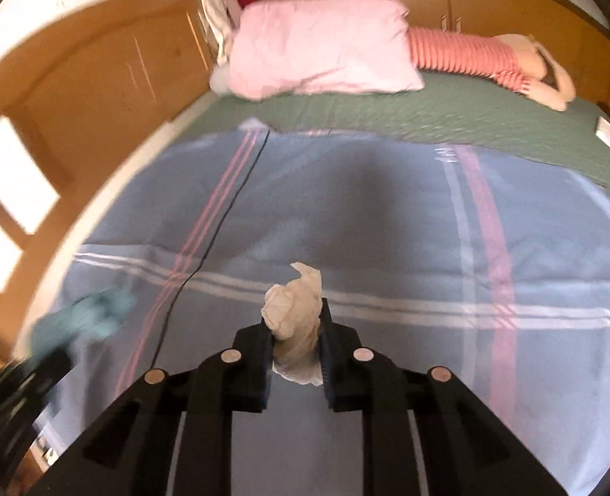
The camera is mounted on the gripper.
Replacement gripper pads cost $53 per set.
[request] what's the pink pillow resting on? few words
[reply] a green cloth-covered surface
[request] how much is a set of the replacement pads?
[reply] A set of replacement pads costs $53.
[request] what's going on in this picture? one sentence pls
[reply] A black two-jaw gripper holds a crumpled white tissue over a blue cloth with pink and white stripes, with a pink pillow further back.
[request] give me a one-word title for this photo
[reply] Bedroom
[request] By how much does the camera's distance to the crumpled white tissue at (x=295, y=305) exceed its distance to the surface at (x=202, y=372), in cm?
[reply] Around 4.7 cm.
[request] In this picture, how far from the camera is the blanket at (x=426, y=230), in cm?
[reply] Around 24.5 cm.
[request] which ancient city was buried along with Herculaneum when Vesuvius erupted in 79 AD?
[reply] Pompeii was buried in that eruption.
